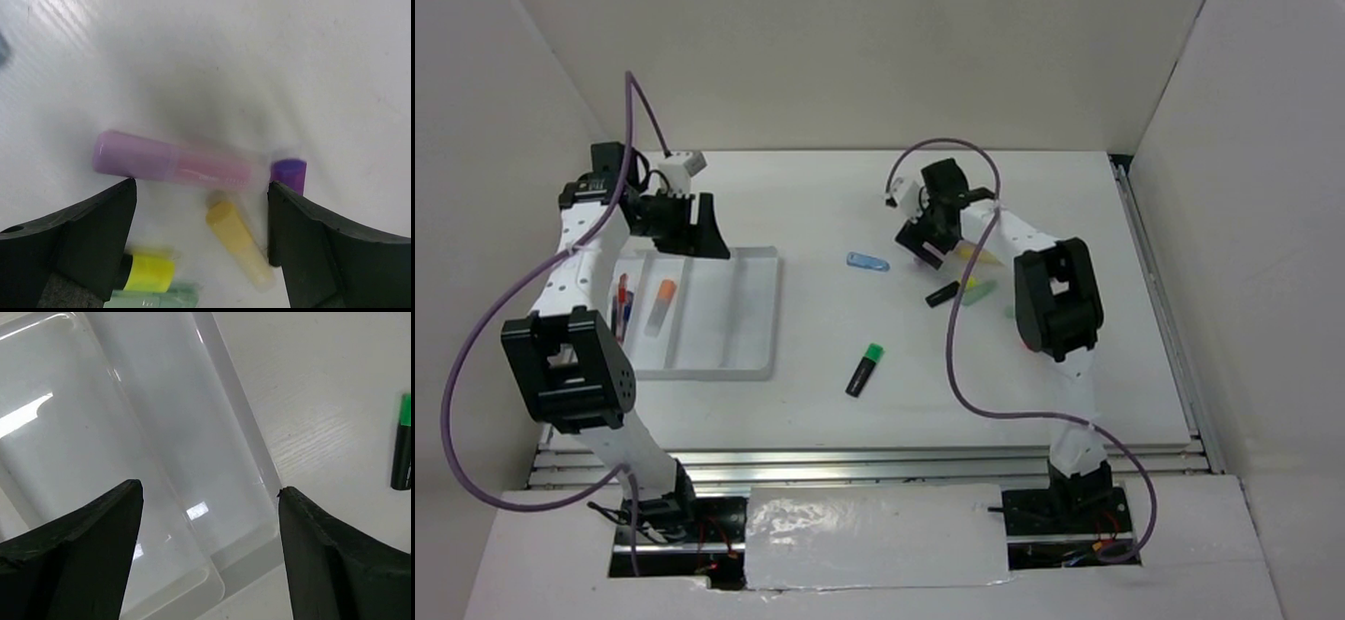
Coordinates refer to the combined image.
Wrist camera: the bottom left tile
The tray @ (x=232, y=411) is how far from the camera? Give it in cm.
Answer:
approximately 32.1 cm
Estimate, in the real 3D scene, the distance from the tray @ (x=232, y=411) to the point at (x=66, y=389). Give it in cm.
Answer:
approximately 13.6 cm
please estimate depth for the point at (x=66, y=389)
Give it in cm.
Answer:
approximately 27.6 cm
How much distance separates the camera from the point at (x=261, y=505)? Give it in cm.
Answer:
approximately 35.3 cm
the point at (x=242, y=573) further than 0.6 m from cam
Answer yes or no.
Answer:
no
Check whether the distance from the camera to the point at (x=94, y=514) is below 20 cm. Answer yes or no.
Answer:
yes
